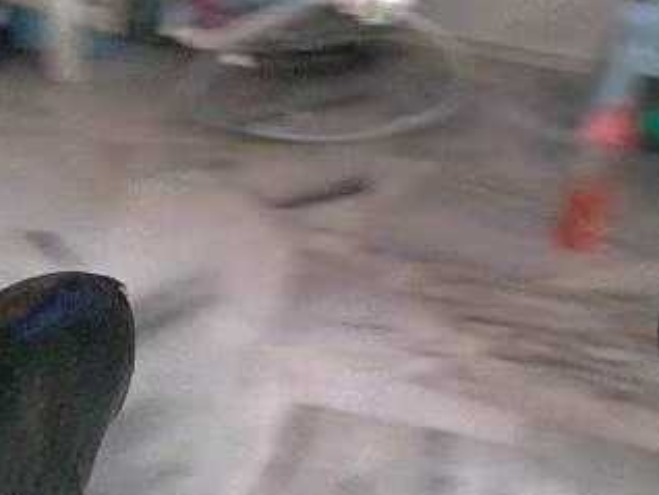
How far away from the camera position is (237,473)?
1.025 meters

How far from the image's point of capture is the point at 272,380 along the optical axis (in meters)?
1.153

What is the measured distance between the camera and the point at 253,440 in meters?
1.068

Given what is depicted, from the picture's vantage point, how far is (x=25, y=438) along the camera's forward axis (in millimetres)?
72

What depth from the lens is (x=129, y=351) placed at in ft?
0.338

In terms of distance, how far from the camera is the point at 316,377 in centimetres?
116.5
